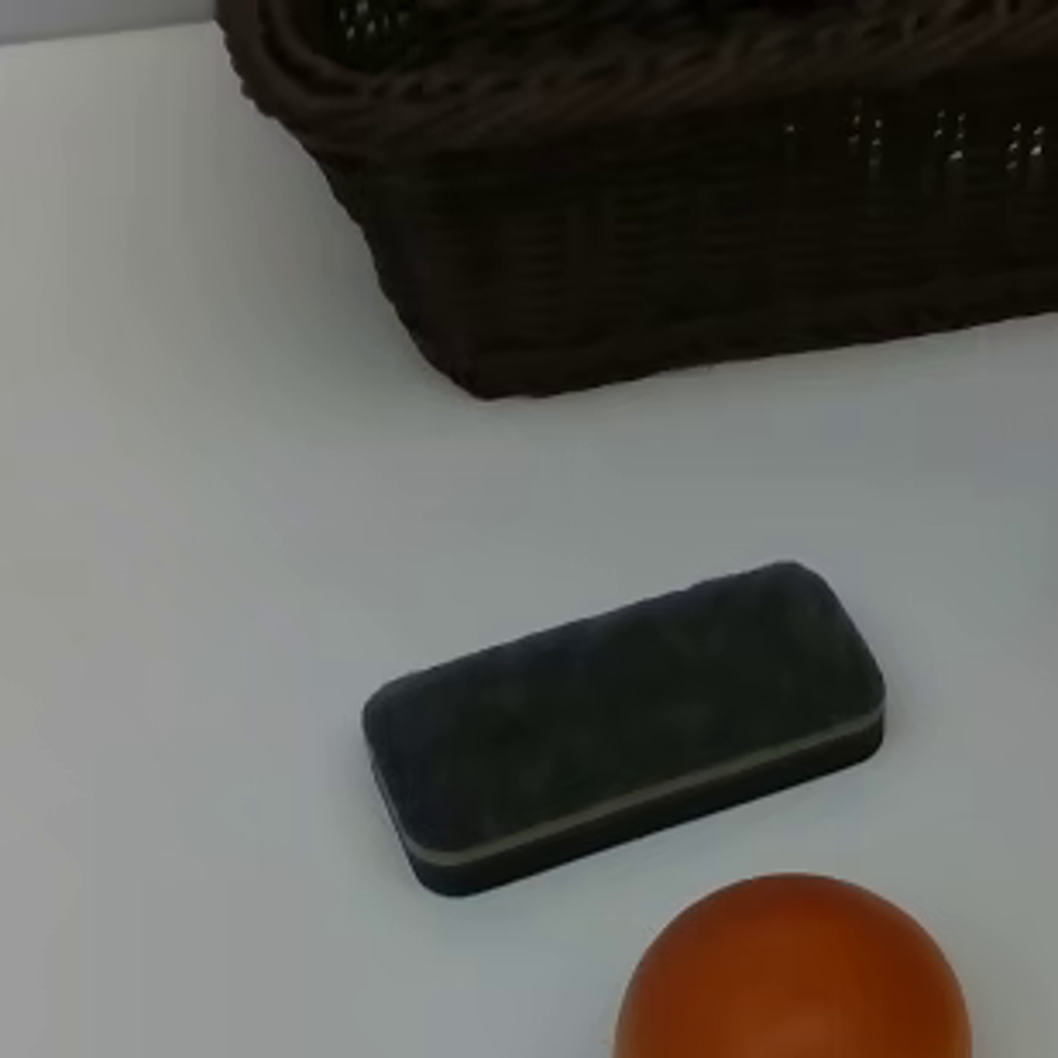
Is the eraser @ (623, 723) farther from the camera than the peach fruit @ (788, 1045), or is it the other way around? That would be the eraser.
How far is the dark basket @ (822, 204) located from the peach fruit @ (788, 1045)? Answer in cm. Roughly 22.2 centimetres in a straight line.
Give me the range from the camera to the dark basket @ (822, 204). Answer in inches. Estimated at 18.6 inches.
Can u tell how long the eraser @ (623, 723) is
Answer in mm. I'd guess 104 millimetres.
